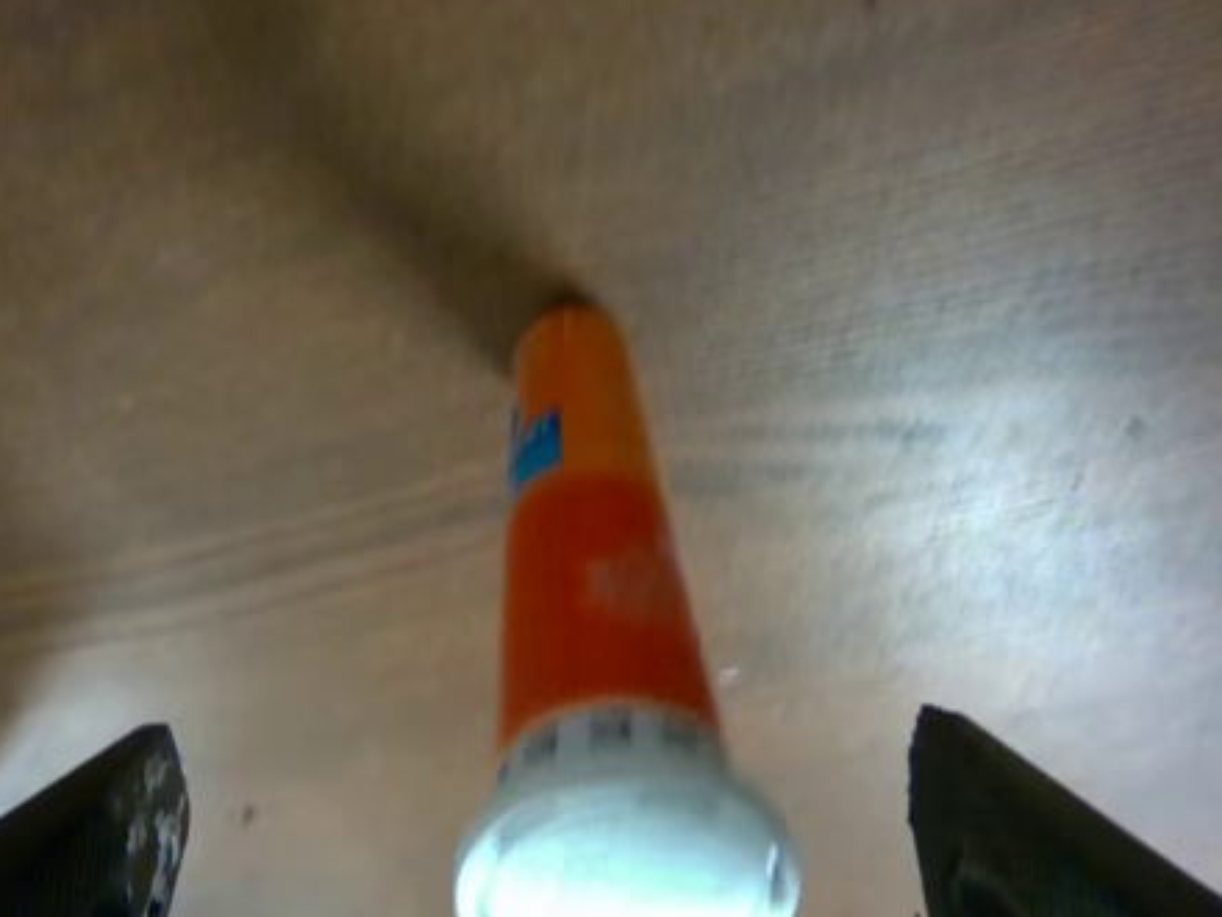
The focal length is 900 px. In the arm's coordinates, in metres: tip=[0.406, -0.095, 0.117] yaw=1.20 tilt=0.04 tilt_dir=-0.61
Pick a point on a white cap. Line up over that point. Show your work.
White cap: pixel (626, 851)
Spot straight below the gripper: (509, 775)
Offset right in the image ≈ 0.012 m
Offset up in the image ≈ -0.001 m
Image right, in the arm's axes = (cos(yaw), sin(yaw)) = (cos(1.20), sin(1.20)) = (0.362, 0.932)
Image up, in the arm's axes = (-sin(yaw), cos(yaw)) = (-0.932, 0.362)
Move = offset right × image right + offset up × image up = 0.012 × (0.362, 0.932) + (-0.001) × (-0.932, 0.362) = (0.005, 0.011) m
New position = tip + move = (0.406, -0.095) + (0.005, 0.011) = (0.411, -0.084) m
Distance to move = √(0.005² + 0.011²) = 0.012 m
Lined up already (within 0.02 m)? 0.012 < 0.02, so yes
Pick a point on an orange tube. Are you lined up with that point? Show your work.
Orange tube: pixel (595, 629)
Spot straight below the gripper: (509, 775)
Offset right in the image ≈ 0.011 m
Offset up in the image ≈ 0.005 m
Image right, in the arm's axes = (cos(yaw), sin(yaw)) = (cos(1.20), sin(1.20)) = (0.362, 0.932)
Image up, in the arm's axes = (-sin(yaw), cos(yaw)) = (-0.932, 0.362)
Move = offset right × image right + offset up × image up = 0.011 × (0.362, 0.932) + 0.005 × (-0.932, 0.362) = (-0.001, 0.012) m
New position = tip + move = (0.406, -0.095) + (-0.001, 0.012) = (0.405, -0.083) m
Distance to move = √((-0.001)² + 0.012²) = 0.012 m
Lined up (within 0.02 m)? 0.012 < 0.02, so yes
